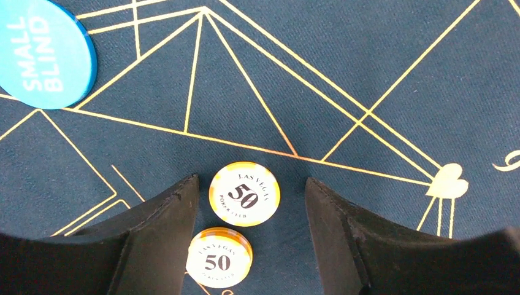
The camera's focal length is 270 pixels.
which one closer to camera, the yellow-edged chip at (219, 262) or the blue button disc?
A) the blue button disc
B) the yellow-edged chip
A) the blue button disc
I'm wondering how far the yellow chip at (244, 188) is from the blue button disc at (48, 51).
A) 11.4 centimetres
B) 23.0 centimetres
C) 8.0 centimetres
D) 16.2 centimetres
A) 11.4 centimetres
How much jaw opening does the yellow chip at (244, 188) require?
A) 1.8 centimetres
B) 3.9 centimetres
B) 3.9 centimetres
